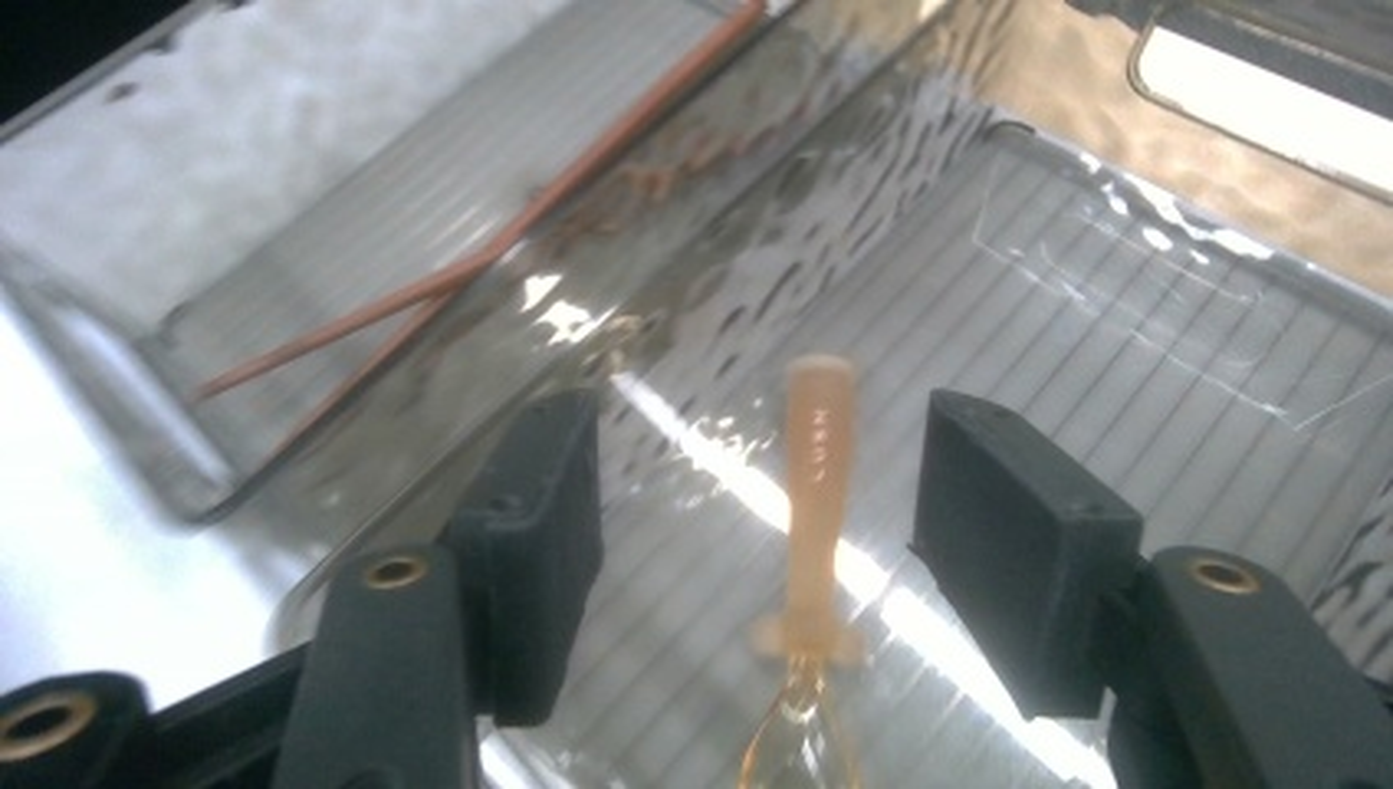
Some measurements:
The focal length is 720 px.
Operator: Give your best guess for how wide the pale beige plastic utensil handle is.
Robot: 1.5 cm
Operator: The pale beige plastic utensil handle, length end to end?
Robot: 7.7 cm
Operator: Along the viewing direction, how far away is the pale beige plastic utensil handle?
Robot: 19.0 cm
